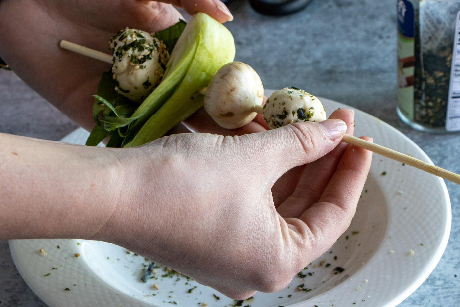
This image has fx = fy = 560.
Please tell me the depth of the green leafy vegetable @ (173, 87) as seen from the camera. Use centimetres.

32.1 cm.

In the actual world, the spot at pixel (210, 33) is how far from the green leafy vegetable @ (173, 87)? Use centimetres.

3.7 cm.

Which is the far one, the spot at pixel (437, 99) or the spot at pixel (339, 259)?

The spot at pixel (437, 99).

